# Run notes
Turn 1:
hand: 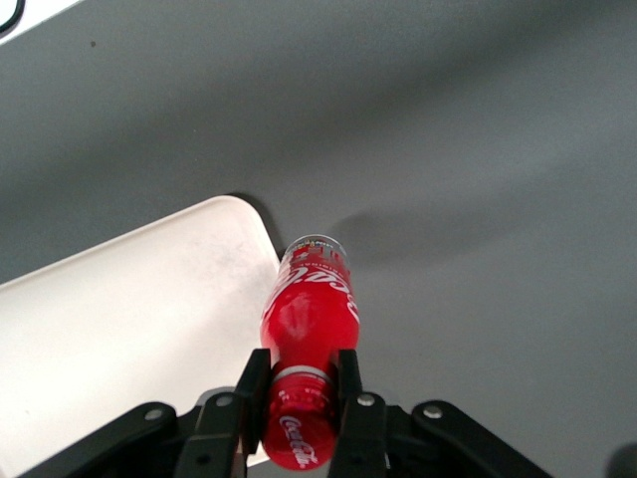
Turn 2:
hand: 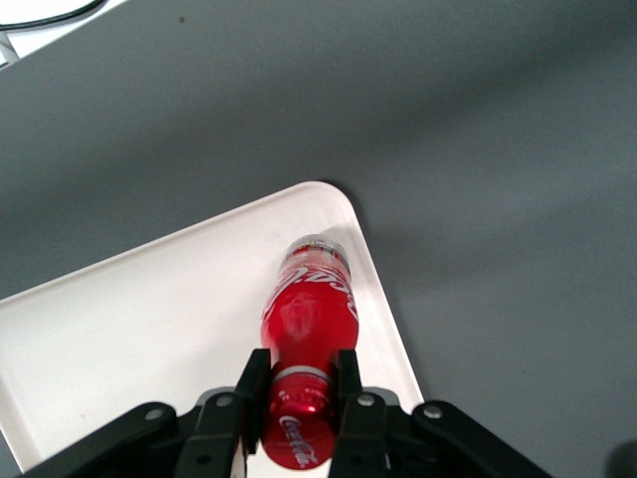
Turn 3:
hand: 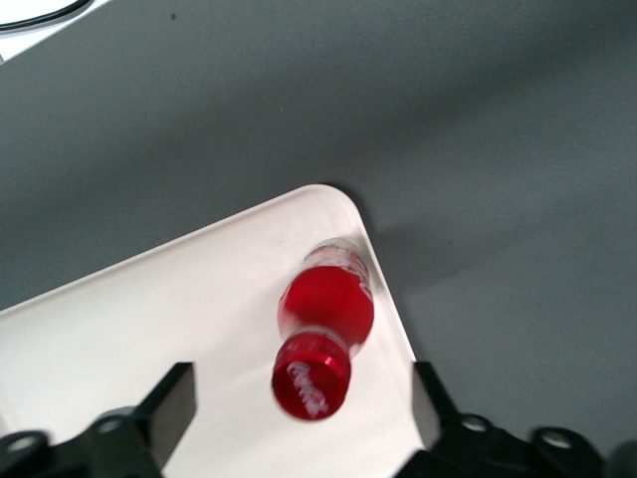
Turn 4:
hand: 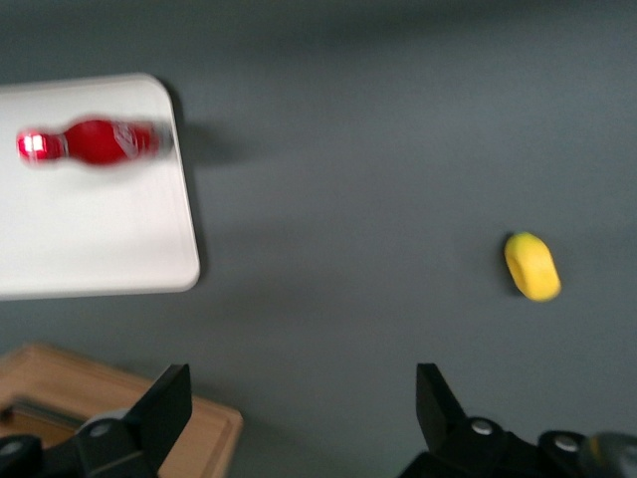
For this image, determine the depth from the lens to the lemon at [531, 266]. 431 millimeters
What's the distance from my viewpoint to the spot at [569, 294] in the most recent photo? 491 millimeters
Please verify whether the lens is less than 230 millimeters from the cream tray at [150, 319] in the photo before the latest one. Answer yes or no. no
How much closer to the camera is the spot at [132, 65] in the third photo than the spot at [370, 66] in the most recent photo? 134 millimeters
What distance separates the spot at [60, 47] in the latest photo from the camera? 447 millimeters
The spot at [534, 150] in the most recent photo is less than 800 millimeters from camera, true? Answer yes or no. yes
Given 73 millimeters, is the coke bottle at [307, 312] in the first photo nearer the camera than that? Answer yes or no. no
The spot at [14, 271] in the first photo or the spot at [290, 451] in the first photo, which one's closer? the spot at [290, 451] in the first photo
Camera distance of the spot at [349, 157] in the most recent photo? 461 millimeters
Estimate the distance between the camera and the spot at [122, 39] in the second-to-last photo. 296 millimeters
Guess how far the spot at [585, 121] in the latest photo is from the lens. 433 millimeters
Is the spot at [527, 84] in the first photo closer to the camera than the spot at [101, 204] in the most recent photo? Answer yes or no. yes
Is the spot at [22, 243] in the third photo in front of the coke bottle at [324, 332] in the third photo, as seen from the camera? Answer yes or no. no
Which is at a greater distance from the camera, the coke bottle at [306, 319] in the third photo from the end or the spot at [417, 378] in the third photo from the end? the spot at [417, 378] in the third photo from the end
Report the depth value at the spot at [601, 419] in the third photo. 313 millimeters
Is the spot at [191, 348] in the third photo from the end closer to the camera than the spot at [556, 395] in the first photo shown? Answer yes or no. yes
